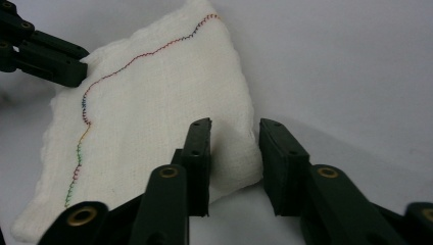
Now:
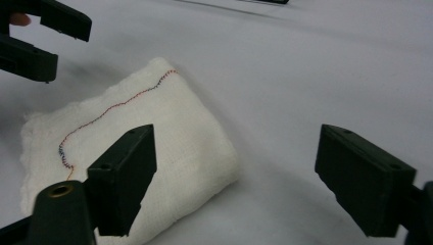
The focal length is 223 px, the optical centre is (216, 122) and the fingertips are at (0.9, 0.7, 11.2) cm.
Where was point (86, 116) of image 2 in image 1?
[110, 65]
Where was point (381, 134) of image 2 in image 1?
out of view
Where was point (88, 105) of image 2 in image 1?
[114, 51]
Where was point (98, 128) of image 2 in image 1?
[120, 81]
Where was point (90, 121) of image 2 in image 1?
[114, 72]
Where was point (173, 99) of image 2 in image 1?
[207, 56]
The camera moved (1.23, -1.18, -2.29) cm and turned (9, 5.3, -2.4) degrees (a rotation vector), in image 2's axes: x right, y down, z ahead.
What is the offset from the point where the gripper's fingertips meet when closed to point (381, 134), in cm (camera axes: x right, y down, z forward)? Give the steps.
Match in image 1: out of view, so can't triangulate
Depth ~ 13.3 cm
Right of the camera ~ 10.0 cm
Down from the camera ~ 0.7 cm
Offset = (right, down, depth) - fingertips = (10.0, 0.7, 13.3) - (0.9, 0.7, 11.2) = (9.1, 0.0, 2.1) cm
If I closed now, would that point be between the fingertips? no
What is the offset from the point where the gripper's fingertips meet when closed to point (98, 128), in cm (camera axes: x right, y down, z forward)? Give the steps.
Match in image 1: (120, 81)
Lens distortion: small
Corrected for the turn = (120, 81) rotated by (-9, -5.3, 2.4) degrees = (98, 111)
Disparity in y = 111 - 128 = -17 px
Pixels from centre = 111 - 122 = -11 px
Depth = (focal length * move down - pixels from centre * move ahead) / disparity = (223 * (-1.18) - (-11) * (-2.29)) / (-17) = (-263.14 - 25.19) / (-17) = -288.33 / (-17) = 17.0 cm
Right of the camera = (x - centre x) * depth / focal length = (98 - 216) * 17.0 / 223 = -9.0 cm
Down from the camera = (y - centre y) * depth / focal length = (128 - 122) * 17.0 / 223 = 0.5 cm
Offset = (right, down, depth) - fingertips = (-9.0, 0.5, 17.0) - (0.9, 0.7, 11.2) = (-9.9, -0.2, 5.8) cm
If I closed now, would that point be between the fingertips? no
